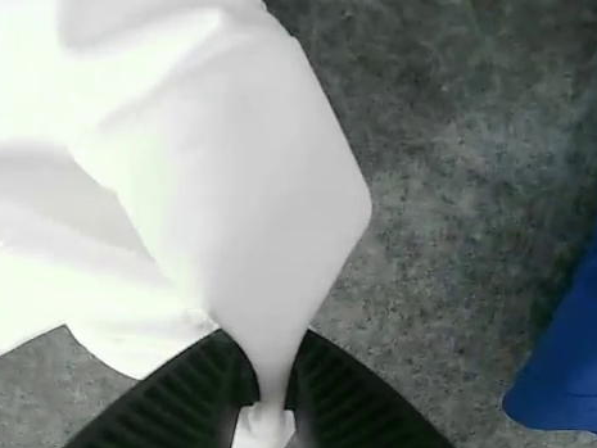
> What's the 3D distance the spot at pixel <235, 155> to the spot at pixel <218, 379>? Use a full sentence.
The segment joining the spot at pixel <235, 155> and the spot at pixel <218, 379> has a length of 5.1 centimetres.
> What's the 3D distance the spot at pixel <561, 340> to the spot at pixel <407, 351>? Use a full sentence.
The segment joining the spot at pixel <561, 340> and the spot at pixel <407, 351> has a length of 6.2 centimetres.
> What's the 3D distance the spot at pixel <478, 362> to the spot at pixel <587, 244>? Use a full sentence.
The segment joining the spot at pixel <478, 362> and the spot at pixel <587, 244> has a length of 6.0 centimetres.
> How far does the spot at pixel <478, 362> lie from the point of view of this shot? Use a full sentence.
The z-distance from the camera to the spot at pixel <478, 362> is 21.9 centimetres.
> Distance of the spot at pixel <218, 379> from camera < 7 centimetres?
No.
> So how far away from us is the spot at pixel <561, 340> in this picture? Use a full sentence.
The camera depth at the spot at pixel <561, 340> is 17.2 centimetres.
